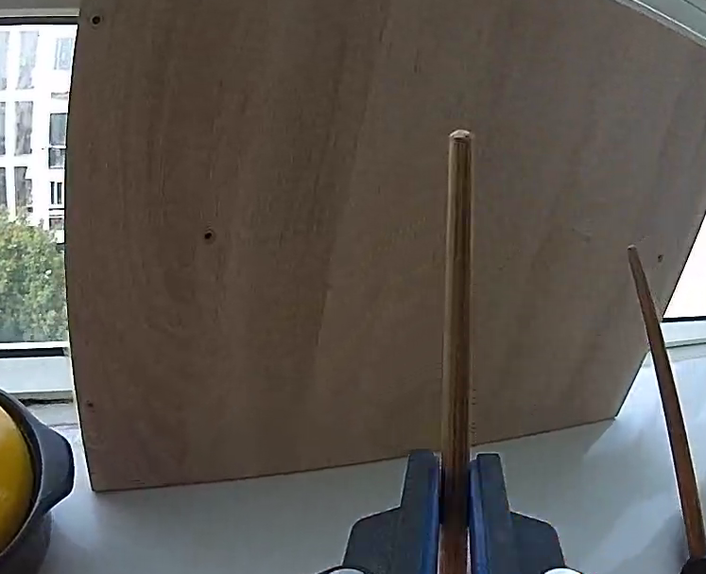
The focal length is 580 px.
Between the surface at x=601, y=469 and the surface at x=676, y=128, the lens is nearest to the surface at x=676, y=128.
distance from the surface at x=58, y=358 to the surface at x=184, y=3 is roughly 0.34 meters
Between the surface at x=161, y=121 and the surface at x=58, y=358, the one closer to the camera is the surface at x=161, y=121.
From the viewpoint of this photo, the surface at x=470, y=55 is 0.35 meters away.
Between the surface at x=279, y=402 and the surface at x=184, y=3, the one that lies farther from the camera is the surface at x=279, y=402.
The segment joining the surface at x=279, y=402 and the surface at x=601, y=469 has a length of 0.35 meters.
The vector from the surface at x=676, y=128 to the surface at x=470, y=55 has a length of 0.22 meters.
